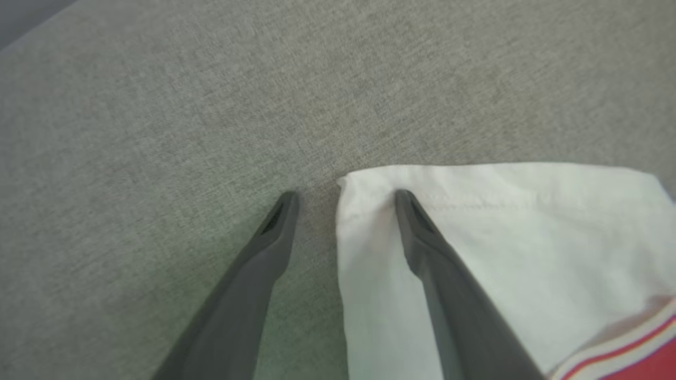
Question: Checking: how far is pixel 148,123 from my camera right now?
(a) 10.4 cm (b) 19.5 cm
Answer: (a)

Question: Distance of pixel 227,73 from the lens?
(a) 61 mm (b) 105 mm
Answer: (b)

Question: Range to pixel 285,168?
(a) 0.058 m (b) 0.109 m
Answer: (b)

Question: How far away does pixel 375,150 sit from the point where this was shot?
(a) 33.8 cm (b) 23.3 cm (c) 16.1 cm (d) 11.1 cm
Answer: (d)

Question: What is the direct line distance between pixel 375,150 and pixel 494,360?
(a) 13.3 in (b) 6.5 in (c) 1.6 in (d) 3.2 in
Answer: (d)

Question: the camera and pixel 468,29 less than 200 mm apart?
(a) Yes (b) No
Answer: (a)

